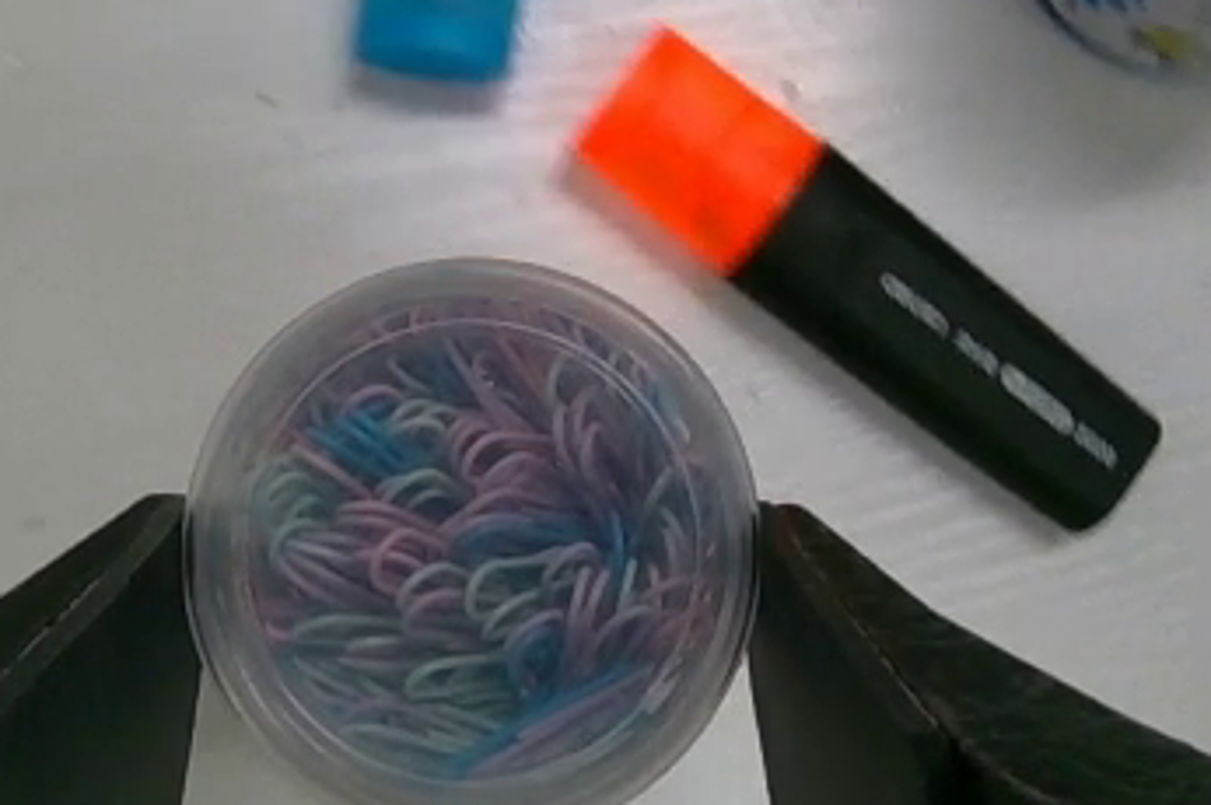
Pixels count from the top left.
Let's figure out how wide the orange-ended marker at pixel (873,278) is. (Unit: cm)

2.5 cm

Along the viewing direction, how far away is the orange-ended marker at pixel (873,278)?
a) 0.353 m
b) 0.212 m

b) 0.212 m

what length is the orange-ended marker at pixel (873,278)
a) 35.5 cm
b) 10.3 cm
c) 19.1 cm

b) 10.3 cm

